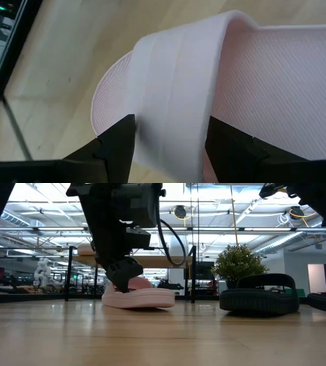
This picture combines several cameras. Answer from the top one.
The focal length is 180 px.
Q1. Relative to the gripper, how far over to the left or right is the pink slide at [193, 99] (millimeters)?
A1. Right by 12 millimeters

